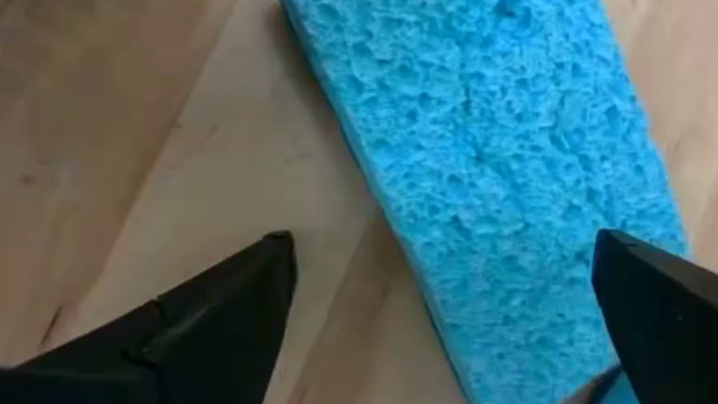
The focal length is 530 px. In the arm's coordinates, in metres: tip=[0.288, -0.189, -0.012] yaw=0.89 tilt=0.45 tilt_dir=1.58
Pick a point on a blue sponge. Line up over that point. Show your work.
Blue sponge: at (492, 155)
Spot straight below the gripper: (446, 251)
Gap right in the picture ≈ 0.005 m
Gap up in the picture ≈ 0.021 m
Picture right, in the arm's axes = (cos(yaw), sin(yaw)) = (cos(0.89), sin(0.89)) = (0.629, 0.777)
Picture up, in the arm's axes = (-sin(yaw), cos(yaw)) = (-0.777, 0.629)
Move = gap right · picture right + gap up · picture up = 0.005 · (0.629, 0.777) + 0.021 · (-0.777, 0.629) = (-0.013, 0.017) m
Goal = tip + move = (0.288, -0.189) + (-0.013, 0.017) = (0.275, -0.172) m
Length of the move = √((-0.013)² + 0.017²) = 0.021 m
Lined up before moving (within 0.02 m)? 0.021 ≥ 0.02, so no
